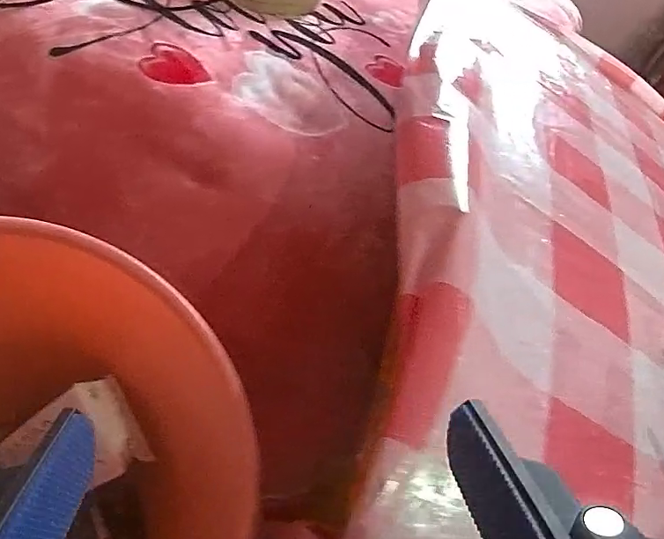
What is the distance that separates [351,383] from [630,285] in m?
0.17

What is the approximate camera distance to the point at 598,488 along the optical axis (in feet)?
0.56

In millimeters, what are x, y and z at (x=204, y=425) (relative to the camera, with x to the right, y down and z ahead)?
(-56, 71, 232)

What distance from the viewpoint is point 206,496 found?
0.746ft

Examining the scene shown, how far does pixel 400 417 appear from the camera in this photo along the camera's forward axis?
0.470ft

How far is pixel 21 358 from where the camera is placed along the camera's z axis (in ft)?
0.88

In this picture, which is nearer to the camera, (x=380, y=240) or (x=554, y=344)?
(x=554, y=344)

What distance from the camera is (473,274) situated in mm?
182

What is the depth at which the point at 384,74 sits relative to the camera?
0.49 metres

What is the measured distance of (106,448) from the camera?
25.1cm

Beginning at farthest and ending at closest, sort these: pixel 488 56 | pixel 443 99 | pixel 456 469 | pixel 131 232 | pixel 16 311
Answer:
pixel 488 56
pixel 131 232
pixel 443 99
pixel 16 311
pixel 456 469

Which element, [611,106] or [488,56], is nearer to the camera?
[488,56]

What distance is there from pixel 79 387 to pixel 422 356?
0.19 meters

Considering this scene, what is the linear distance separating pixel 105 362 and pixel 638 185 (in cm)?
39.4

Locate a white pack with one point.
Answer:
(103, 423)

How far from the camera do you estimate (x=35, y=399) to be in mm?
305

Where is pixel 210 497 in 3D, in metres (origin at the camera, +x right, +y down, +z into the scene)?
(-0.053, 0.102, 0.222)

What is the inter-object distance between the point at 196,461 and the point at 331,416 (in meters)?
0.09
